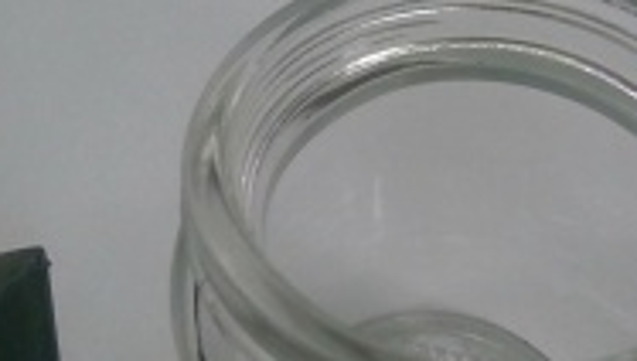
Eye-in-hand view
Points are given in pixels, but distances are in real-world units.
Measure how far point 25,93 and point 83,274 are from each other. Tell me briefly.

Point 25,93 and point 83,274 are 7.6 centimeters apart.

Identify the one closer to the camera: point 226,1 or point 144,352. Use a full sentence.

Out of point 226,1 and point 144,352, closest to the camera is point 144,352.

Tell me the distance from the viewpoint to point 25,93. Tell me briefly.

The z-distance from the camera to point 25,93 is 23.6 centimeters.

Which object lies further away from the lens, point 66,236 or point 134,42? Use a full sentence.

Comparing how far point 66,236 and point 134,42 are from the camera, the farther is point 134,42.

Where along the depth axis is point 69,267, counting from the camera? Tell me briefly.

The range from the camera to point 69,267 is 19.1 centimeters.

